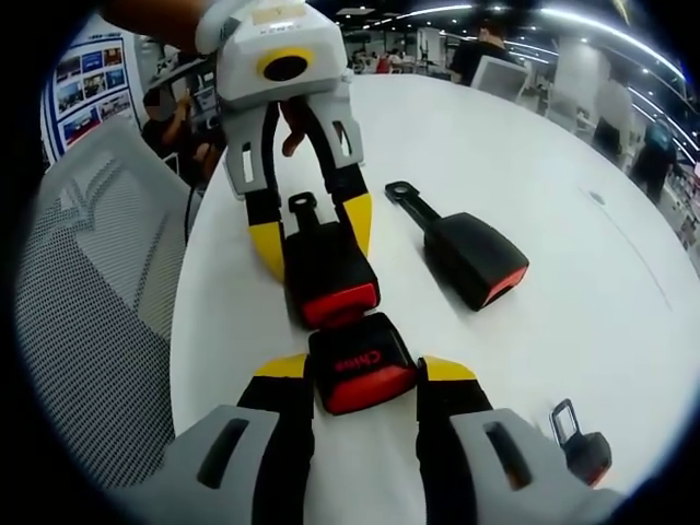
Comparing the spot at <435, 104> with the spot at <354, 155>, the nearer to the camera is the spot at <354, 155>.
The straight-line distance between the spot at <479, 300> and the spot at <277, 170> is 0.286 m.
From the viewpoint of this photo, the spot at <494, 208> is 0.214 m away.
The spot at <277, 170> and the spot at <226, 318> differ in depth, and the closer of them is the spot at <226, 318>.
